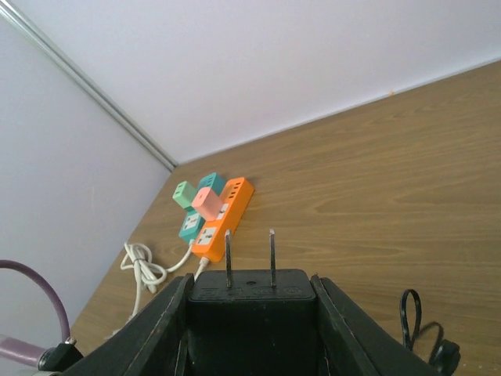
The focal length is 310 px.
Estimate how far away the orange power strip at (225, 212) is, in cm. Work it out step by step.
Physical span ~ 15.8 cm
Opposite edges: (205, 257), (242, 177)
Span in pixels = sqrt((242 - 205)**2 + (257 - 177)**2) = 88 px
Distance = focal length * physical span / span in pixels = 310 * 15.8 / 88 = 55.7 cm
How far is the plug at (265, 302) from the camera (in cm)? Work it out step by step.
Physical span ~ 3.5 cm
Opposite edges: (187, 303), (315, 302)
Span in pixels = sqrt((315 - 187)**2 + (303 - 302)**2) = 128 px
Distance = focal length * physical span / span in pixels = 310 * 3.5 / 128 = 8.5 cm
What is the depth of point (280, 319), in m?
0.083
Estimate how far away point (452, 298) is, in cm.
26.5
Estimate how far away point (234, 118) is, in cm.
71.6
